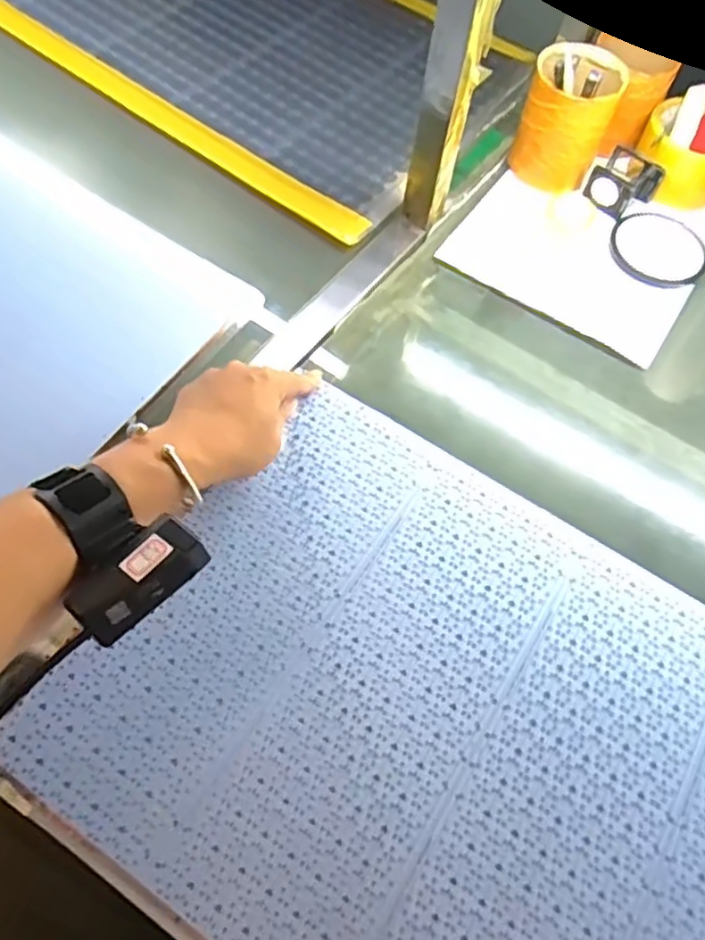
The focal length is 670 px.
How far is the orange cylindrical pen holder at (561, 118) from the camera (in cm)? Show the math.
Opposite edges: (592, 44), (531, 187)
Real size ≈ 14.5 cm
Size in the image = sqrt((592 - 531)^2 + (187 - 44)^2) = 155 px
Distance from the camera = focal length * real size / size in the image = 670 * 14.5 / 155 = 62.7 cm
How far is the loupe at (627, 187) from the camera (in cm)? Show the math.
Opposite edges: (638, 155), (604, 213)
Real size ≈ 6.6 cm
Size in the image = sqrt((638 - 604)^2 + (213 - 155)^2) = 67 px
Distance from the camera = focal length * real size / size in the image = 670 * 6.6 / 67 = 66.0 cm
